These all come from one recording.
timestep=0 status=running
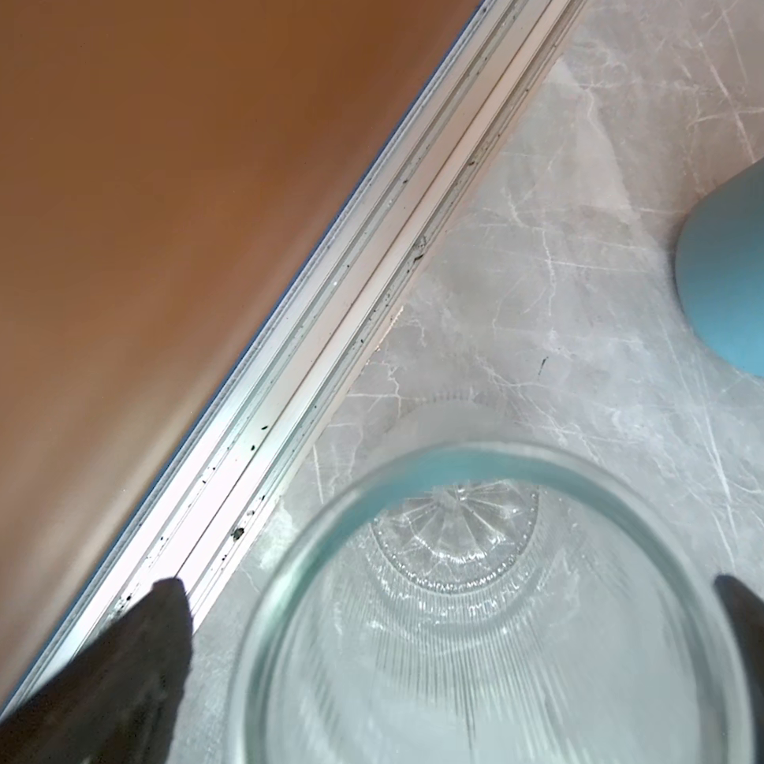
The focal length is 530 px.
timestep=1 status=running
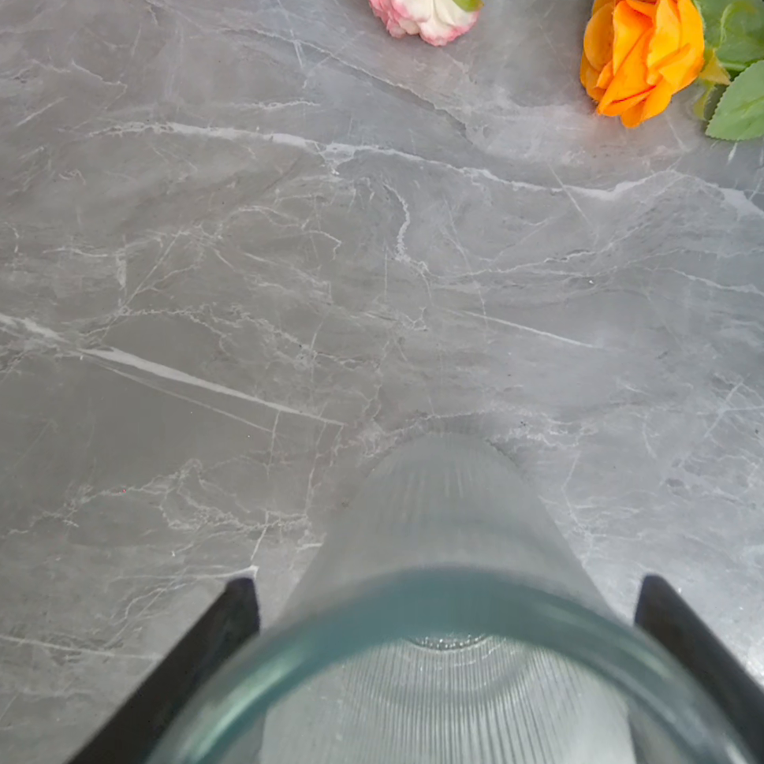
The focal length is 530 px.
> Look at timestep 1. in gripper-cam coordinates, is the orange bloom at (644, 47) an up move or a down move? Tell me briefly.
The gripper should go up.
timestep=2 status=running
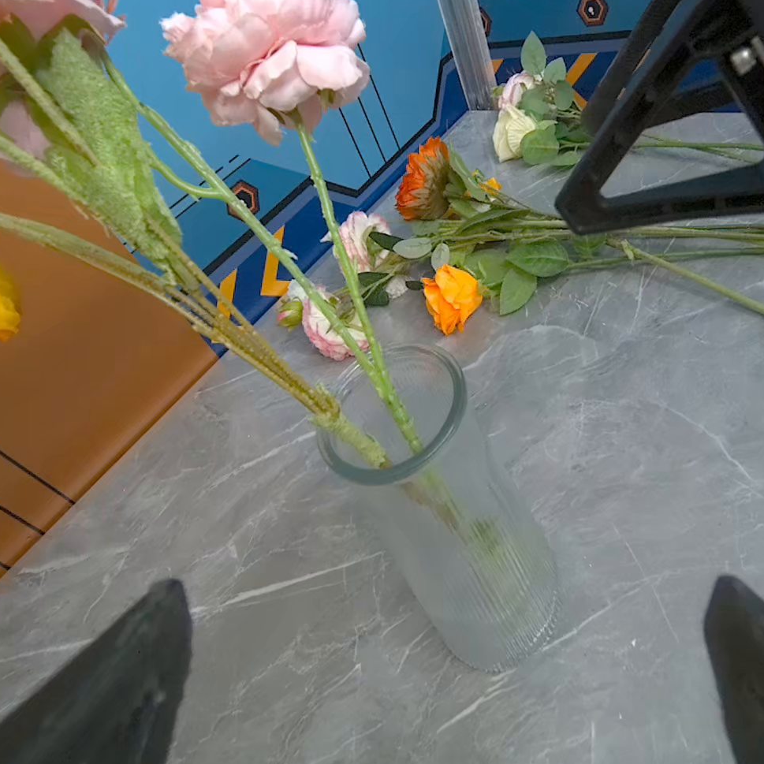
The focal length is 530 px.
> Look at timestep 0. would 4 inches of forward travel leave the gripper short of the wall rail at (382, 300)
Yep.
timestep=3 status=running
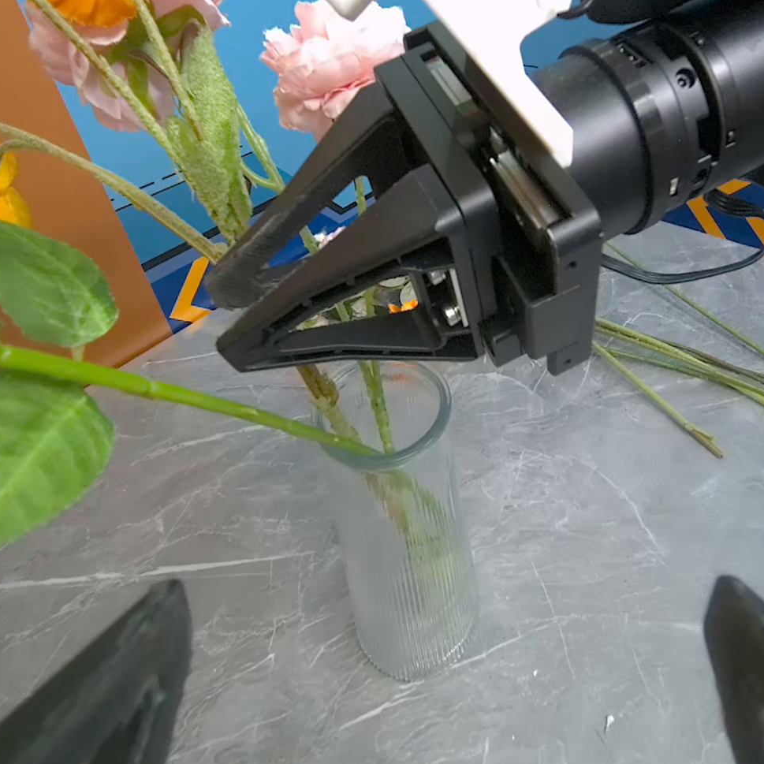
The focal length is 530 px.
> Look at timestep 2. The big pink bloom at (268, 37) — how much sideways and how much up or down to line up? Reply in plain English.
3 inches to the left and 3 inches up to line up with the big pink bloom at (268, 37).
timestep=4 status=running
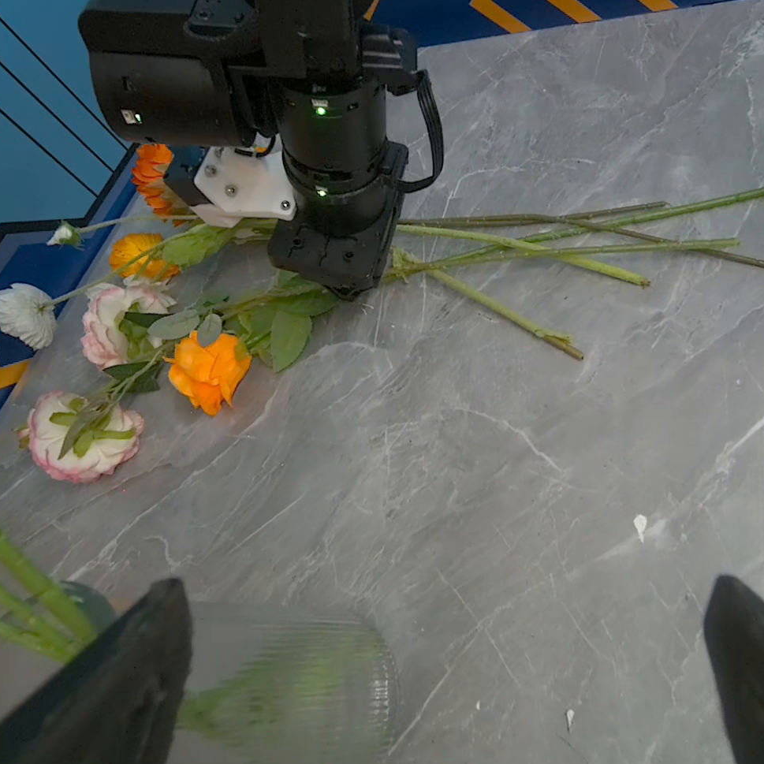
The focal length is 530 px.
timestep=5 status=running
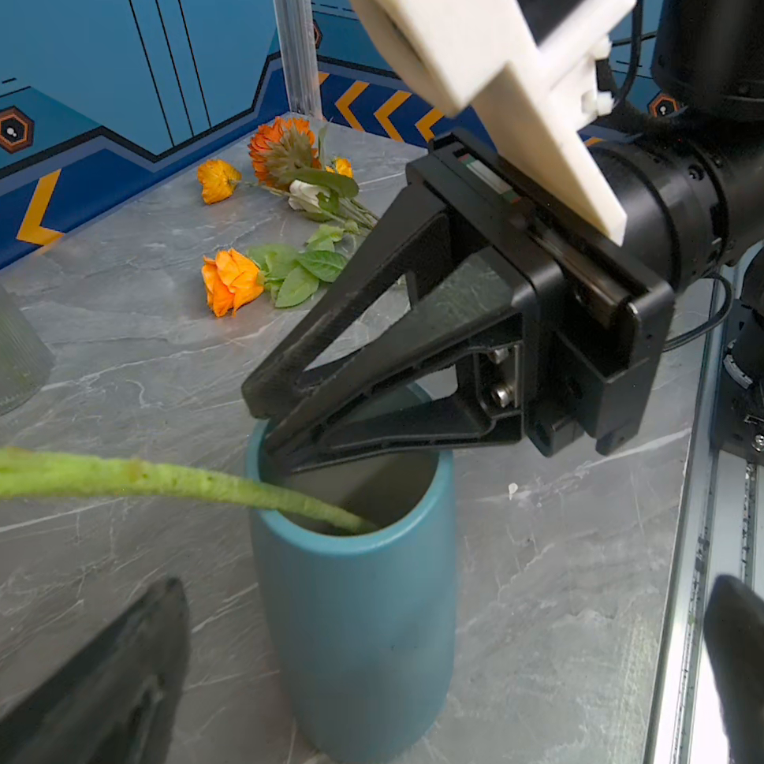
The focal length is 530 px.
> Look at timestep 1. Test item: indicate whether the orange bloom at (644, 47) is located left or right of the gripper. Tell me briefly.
I'd say right.
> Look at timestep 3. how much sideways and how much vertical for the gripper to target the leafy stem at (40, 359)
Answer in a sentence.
4 inches to the left and 1 inch up should do it.
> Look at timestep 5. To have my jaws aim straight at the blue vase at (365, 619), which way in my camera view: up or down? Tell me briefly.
In the picture, down.
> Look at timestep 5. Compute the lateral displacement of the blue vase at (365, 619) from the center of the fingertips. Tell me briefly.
Probably 1 inch to the left.
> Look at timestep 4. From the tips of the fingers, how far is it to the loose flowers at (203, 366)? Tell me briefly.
Looks like 15 inches.
